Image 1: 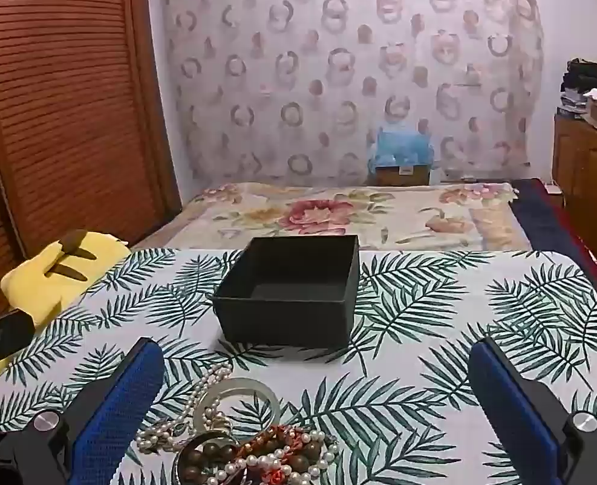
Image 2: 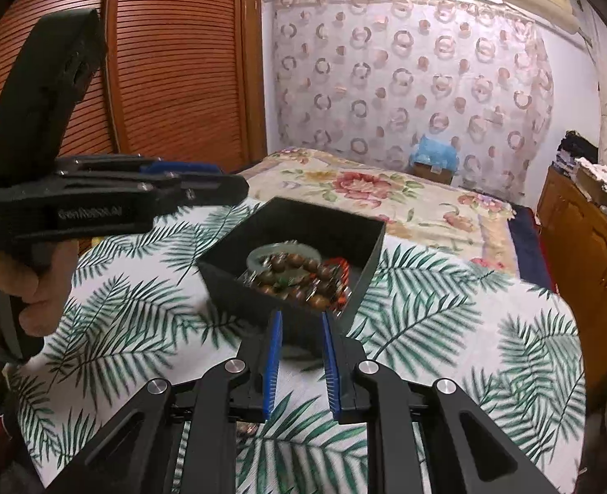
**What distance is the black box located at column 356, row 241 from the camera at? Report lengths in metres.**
0.25 meters

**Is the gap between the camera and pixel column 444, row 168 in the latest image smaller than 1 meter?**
Nope

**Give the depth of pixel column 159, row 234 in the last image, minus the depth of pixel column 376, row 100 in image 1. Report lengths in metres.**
-1.71 meters

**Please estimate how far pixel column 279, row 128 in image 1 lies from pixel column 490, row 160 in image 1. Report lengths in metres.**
1.31 meters

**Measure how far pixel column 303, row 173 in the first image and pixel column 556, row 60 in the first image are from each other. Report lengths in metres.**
1.78 meters

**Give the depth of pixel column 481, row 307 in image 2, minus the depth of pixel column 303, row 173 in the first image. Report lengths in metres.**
-2.12 meters

